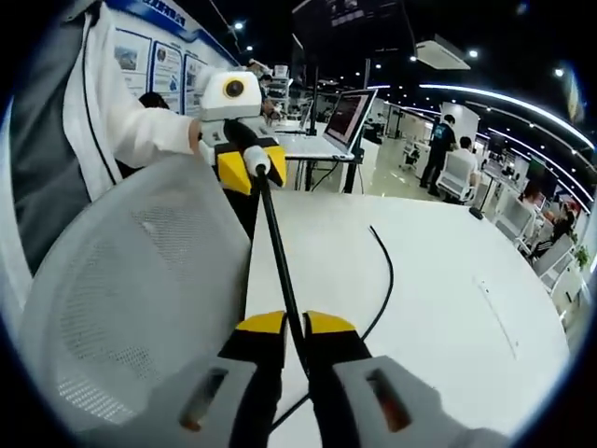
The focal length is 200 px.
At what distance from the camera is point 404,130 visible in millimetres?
4571

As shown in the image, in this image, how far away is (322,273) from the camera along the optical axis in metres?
0.37

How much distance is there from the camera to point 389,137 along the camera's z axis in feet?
16.17

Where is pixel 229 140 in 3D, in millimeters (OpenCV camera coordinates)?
(-73, -90, 186)

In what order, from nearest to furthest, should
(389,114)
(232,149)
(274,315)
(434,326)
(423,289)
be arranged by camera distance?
(274,315) < (232,149) < (434,326) < (423,289) < (389,114)

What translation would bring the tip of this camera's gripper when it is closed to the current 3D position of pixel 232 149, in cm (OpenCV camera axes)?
(-6.9, -13.6, 4.9)

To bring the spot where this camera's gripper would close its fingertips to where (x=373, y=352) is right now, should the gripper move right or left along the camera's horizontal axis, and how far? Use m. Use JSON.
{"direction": "right", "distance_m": 0.109}

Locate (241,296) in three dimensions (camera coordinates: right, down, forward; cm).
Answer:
(-10.7, 13.1, 33.7)

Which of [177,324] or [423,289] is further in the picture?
[423,289]

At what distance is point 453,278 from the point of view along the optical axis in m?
0.37

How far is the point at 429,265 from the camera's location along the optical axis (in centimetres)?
40.7

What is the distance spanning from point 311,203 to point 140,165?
0.48m

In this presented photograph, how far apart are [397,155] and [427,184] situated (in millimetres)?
1646

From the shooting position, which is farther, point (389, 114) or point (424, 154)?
point (389, 114)

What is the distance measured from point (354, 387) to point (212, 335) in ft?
0.88

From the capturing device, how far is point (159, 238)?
207 mm

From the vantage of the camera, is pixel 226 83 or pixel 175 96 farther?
pixel 175 96

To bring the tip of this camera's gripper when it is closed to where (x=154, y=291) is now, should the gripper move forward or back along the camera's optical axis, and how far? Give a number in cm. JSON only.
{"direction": "forward", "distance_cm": 5.1}

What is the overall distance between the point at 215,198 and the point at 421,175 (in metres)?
4.18

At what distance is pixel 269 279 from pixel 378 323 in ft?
0.69

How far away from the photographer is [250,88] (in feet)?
0.63

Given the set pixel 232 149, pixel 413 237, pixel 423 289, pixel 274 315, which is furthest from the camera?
pixel 413 237

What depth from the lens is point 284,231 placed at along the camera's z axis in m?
0.48

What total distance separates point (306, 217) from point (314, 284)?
227 mm

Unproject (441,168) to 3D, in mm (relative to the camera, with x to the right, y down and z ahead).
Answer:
(2434, -978, 2609)

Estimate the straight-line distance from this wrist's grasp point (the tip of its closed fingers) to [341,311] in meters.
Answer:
0.21

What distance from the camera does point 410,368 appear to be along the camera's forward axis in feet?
0.68
